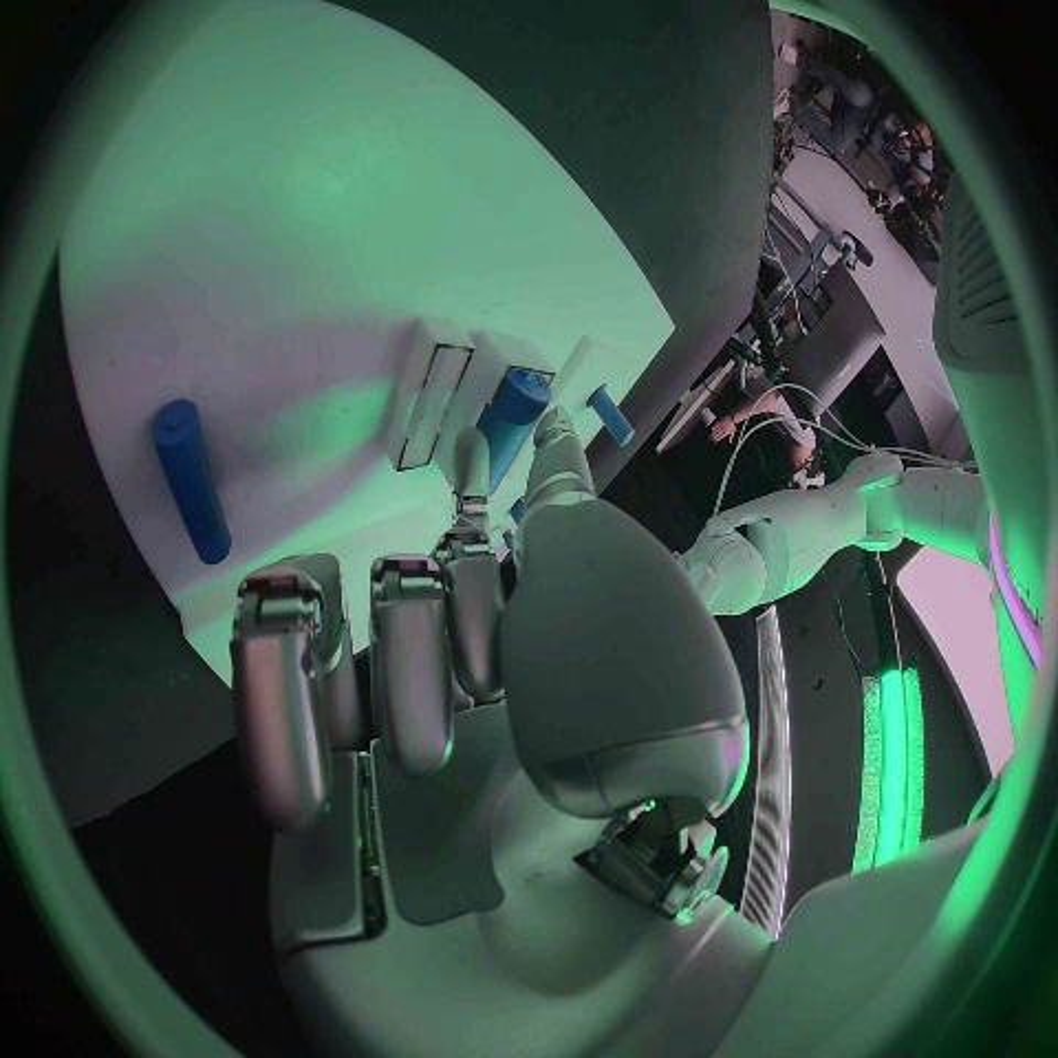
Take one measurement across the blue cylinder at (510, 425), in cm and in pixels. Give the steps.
True size: about 2.2 cm
Opposite edges: (483, 410), (527, 435)
Apparent size = sqrt((527 - 483)^2 + (435 - 410)^2) = 51 px
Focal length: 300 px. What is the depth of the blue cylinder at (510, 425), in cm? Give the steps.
Distance from the camera = focal length * true size / apparent size = 300 * 2.2 / 51 = 12.9 cm
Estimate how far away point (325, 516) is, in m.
0.13
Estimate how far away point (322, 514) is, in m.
0.12
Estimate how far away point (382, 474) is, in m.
0.14
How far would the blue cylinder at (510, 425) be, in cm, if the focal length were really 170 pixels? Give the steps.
Distance from the camera = focal length * true size / apparent size = 170 * 2.2 / 51 = 7.3 cm
